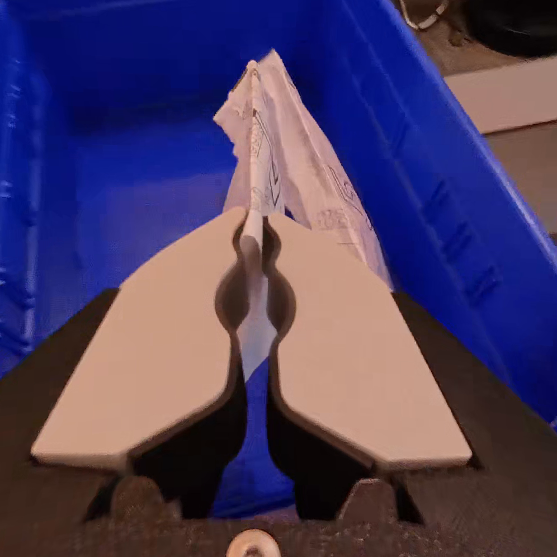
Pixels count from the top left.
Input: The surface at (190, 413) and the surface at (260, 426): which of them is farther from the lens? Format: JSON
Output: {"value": "surface at (260, 426)"}
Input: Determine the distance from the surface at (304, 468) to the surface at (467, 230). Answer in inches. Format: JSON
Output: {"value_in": 6.1}
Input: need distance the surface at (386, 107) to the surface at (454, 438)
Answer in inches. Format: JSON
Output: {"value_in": 8.3}
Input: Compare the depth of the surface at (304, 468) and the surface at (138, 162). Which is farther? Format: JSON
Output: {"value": "surface at (138, 162)"}
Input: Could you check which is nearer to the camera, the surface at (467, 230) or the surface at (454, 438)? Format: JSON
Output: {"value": "surface at (454, 438)"}
